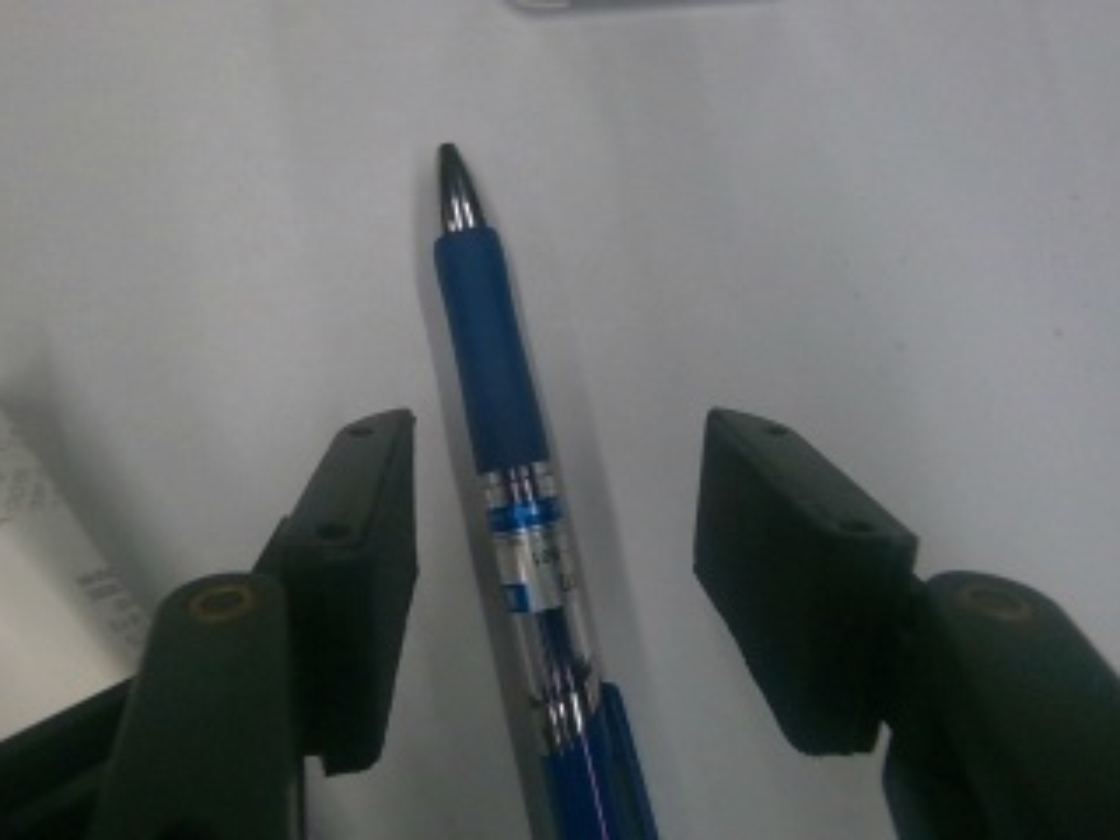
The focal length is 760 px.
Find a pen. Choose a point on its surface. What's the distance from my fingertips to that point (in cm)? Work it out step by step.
Where the fingertips would meet: pixel (536, 464), depth ≈ 11.2 cm
Pen: pixel (593, 768), depth ≈ 11.2 cm
Ahead = object depth − fingertip depth = 11.2 − 11.2 = 0.0 cm
Right of the fingertips ≈ 0.8 cm
Down from the fingertips ≈ 4.5 cm
Straight-line distance = √(ahead² + right² + down²) = √(0.0² + 0.8² + 4.5²) = 4.6 cm
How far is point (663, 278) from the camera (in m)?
0.13
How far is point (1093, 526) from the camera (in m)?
0.13
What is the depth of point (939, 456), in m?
0.13
